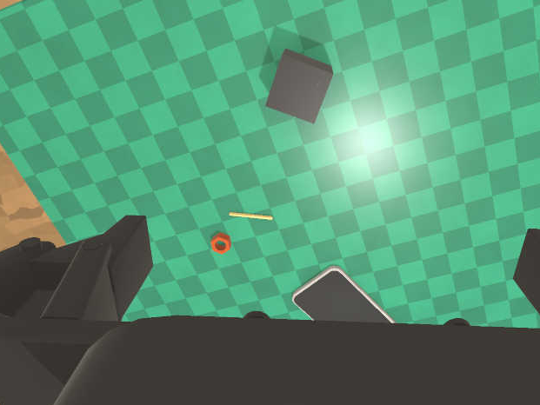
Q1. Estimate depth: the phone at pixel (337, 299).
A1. 19.1 inches

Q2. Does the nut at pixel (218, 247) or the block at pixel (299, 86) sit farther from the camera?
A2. The nut

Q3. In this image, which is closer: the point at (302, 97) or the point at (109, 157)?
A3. The point at (302, 97)

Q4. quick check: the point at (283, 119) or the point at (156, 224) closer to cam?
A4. The point at (283, 119)

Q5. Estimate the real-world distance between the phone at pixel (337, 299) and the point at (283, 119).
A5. 8.5 inches

